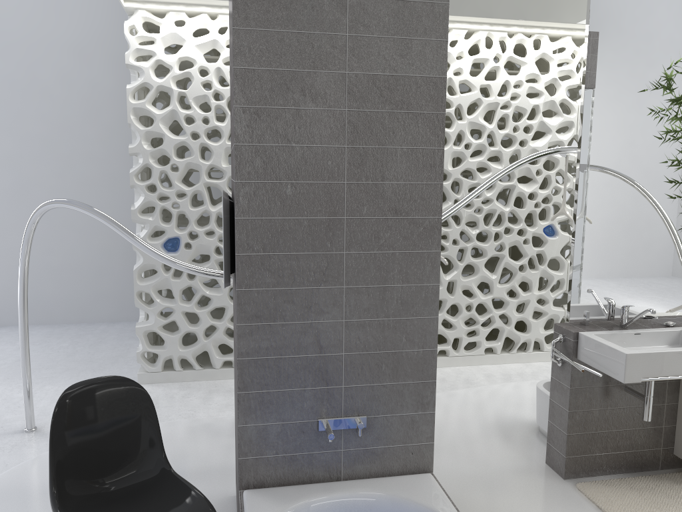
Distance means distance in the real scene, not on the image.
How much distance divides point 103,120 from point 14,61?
1.10 metres

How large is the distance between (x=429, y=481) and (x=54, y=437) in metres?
1.45

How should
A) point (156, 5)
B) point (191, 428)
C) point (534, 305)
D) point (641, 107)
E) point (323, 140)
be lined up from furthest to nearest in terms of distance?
point (534, 305) > point (156, 5) > point (191, 428) > point (641, 107) > point (323, 140)

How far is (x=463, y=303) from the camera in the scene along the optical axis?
5.61m

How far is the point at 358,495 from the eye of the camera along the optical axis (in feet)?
7.47

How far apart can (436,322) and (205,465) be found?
184cm

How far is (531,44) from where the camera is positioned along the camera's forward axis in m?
5.39

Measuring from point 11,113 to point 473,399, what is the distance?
5.87m

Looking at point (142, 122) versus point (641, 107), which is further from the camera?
point (142, 122)

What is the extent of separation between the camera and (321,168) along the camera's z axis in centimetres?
220

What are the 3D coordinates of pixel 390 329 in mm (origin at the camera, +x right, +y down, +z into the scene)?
(196, 291, 2339)

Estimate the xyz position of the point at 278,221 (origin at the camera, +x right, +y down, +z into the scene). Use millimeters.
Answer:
(-234, -127, 2193)

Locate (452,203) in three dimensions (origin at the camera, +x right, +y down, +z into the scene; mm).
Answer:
(1029, -482, 5449)

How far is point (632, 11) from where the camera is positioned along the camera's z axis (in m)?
3.12

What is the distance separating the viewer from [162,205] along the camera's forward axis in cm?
495

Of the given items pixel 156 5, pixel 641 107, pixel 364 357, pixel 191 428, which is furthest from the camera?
pixel 156 5

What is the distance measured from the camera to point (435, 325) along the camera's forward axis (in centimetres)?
237

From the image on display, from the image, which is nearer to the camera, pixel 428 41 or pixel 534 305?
pixel 428 41

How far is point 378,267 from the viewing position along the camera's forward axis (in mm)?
2294

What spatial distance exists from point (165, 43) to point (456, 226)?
298 cm

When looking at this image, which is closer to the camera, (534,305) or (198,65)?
(198,65)

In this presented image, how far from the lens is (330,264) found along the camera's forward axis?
225 cm

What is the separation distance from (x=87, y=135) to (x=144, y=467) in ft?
17.7
